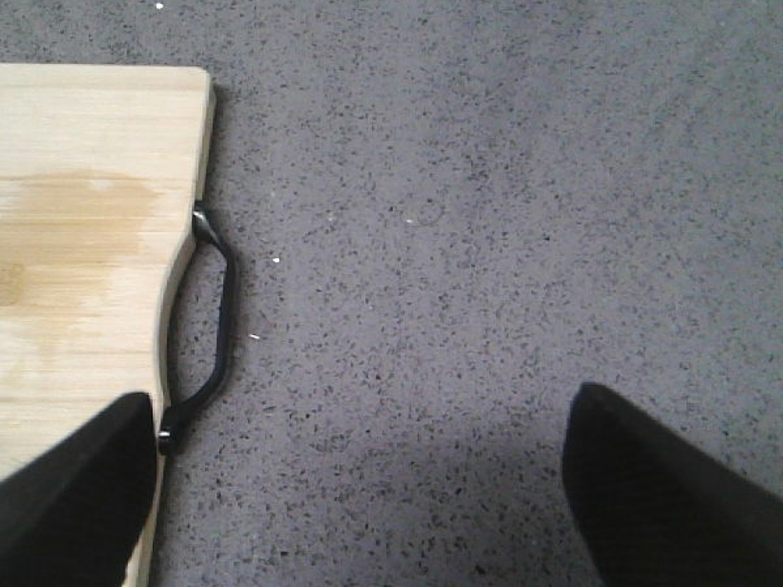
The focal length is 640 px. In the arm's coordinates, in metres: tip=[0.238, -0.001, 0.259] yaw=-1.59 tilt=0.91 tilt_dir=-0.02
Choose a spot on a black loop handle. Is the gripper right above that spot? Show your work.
Black loop handle: pixel (178, 414)
Spot straight below the gripper: (377, 548)
Gap right in the picture ≈ -0.076 m
Gap up in the picture ≈ 0.048 m
Picture right, in the arm's axes = (cos(yaw), sin(yaw)) = (cos(-1.59), sin(-1.59)) = (-0.019, -1.000)
Picture up, in the arm's axes = (-sin(yaw), cos(yaw)) = (1.000, -0.019)
Move = gap right × picture right + gap up × picture up = -0.076 × (-0.019, -1.000) + 0.048 × (1.000, -0.019) = (0.049, 0.075) m
Goal = tip + move = (0.238, -0.001) + (0.049, 0.075) = (0.287, 0.074) m
Distance to move = √(0.049² + 0.075²) = 0.090 m
Lined up (within 0.02 m)? 0.090 ≥ 0.02, so no
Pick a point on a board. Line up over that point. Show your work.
Board: pixel (76, 162)
Spot straight below the gripper: (377, 548)
Gap right in the picture ≈ -0.136 m
Gap up in the picture ≈ 0.165 m
Picture right, in the arm's axes = (cos(yaw), sin(yaw)) = (cos(-1.59), sin(-1.59)) = (-0.019, -1.000)
Picture up, in the arm's axes = (-sin(yaw), cos(yaw)) = (1.000, -0.019)
Move = gap right × picture right + gap up × picture up = -0.136 × (-0.019, -1.000) + 0.165 × (1.000, -0.019) = (0.168, 0.133) m
Goal = tip + move = (0.238, -0.001) + (0.168, 0.133) = (0.406, 0.132) m
Distance to move = √(0.168² + 0.133²) = 0.214 m
Already lined up (within 0.02 m)? 0.214 ≥ 0.02, so no
